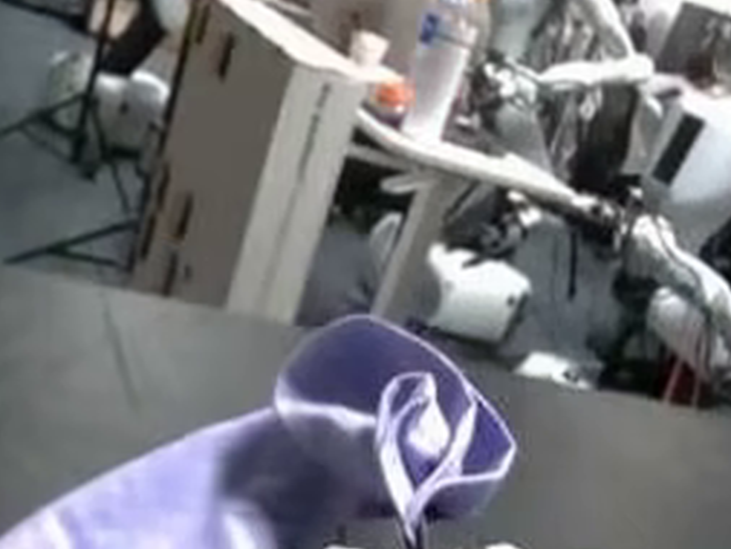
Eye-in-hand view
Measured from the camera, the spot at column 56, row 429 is 45.6 centimeters away.
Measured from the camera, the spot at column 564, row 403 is 72.0 centimeters away.
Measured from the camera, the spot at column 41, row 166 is 338.2 centimeters away.
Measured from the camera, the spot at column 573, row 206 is 168.3 centimeters away.
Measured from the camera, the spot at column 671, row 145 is 210.1 centimeters away.
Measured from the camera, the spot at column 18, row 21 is 550.0 centimeters away.
